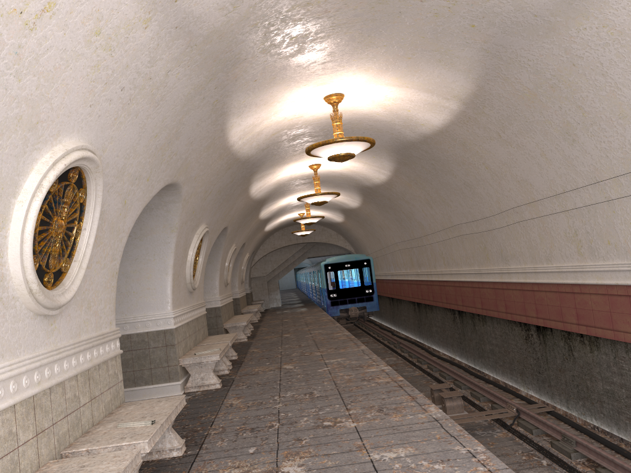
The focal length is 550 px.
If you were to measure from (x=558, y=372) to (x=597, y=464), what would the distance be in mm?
2195

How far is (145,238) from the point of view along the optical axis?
25.9 feet

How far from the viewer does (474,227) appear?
10492 mm

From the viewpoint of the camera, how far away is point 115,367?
5235 mm

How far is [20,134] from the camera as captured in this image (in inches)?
121

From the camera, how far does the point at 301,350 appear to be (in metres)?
11.1

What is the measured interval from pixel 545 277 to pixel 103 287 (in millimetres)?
6227

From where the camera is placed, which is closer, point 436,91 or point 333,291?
point 436,91

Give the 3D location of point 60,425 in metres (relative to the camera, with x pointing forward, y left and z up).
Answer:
(3.88, 1.82, -1.34)

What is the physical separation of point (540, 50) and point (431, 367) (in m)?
8.70

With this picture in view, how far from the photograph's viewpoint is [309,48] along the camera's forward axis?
5952 mm

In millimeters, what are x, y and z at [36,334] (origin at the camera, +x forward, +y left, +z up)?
(3675, 1879, -661)

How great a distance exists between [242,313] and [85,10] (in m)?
18.0

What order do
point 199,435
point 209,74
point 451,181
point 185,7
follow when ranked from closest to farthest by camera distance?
point 185,7 < point 209,74 < point 199,435 < point 451,181

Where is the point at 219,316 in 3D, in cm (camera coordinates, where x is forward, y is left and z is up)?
(1406, 247, -205)

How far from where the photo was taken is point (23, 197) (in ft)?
10.8

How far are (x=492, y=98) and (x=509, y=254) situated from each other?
341cm

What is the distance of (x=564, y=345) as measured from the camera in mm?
8050

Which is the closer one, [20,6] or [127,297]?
[20,6]

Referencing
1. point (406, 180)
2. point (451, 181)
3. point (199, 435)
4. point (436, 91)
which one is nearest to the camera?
point (199, 435)

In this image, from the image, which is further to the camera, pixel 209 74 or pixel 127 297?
pixel 127 297

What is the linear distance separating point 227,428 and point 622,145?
505 cm

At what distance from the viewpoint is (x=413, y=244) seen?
15484 mm
